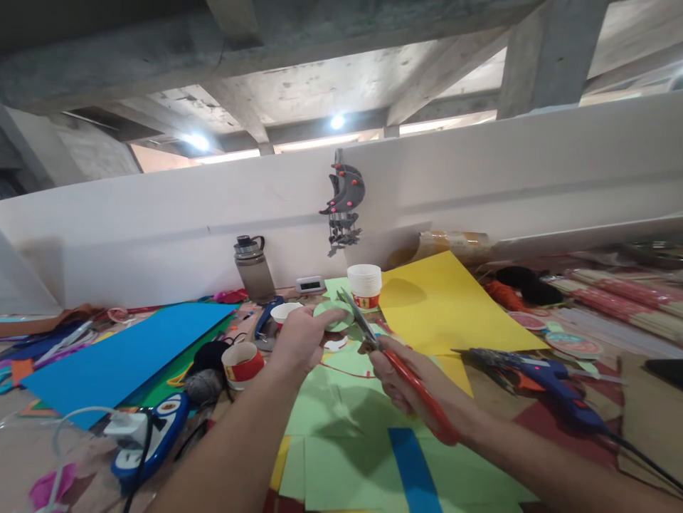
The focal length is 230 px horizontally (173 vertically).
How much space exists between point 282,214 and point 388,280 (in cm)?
35.9

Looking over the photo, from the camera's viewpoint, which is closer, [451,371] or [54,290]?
[451,371]

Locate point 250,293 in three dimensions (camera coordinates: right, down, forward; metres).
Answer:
(-0.263, 0.145, 0.619)

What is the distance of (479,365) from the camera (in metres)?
0.388

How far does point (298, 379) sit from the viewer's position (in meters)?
0.247

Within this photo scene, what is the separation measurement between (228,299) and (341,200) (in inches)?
18.98

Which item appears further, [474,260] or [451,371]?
[474,260]

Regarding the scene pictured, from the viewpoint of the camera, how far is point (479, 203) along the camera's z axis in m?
0.638

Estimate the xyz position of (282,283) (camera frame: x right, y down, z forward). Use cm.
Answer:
(-18.5, 11.0, 67.7)

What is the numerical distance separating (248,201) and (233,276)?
0.955 ft

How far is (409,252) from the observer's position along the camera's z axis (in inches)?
27.22

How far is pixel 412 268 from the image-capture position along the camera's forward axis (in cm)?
56.4

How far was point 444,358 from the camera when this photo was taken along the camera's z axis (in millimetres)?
405

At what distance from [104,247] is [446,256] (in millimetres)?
910

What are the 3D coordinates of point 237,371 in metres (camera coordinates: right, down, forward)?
(-0.158, 0.232, 0.322)

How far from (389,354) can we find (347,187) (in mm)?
386

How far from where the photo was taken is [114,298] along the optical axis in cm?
58.5

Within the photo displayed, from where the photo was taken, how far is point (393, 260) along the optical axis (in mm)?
703

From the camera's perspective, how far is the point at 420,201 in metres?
0.593

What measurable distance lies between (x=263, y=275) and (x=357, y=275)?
0.276 metres
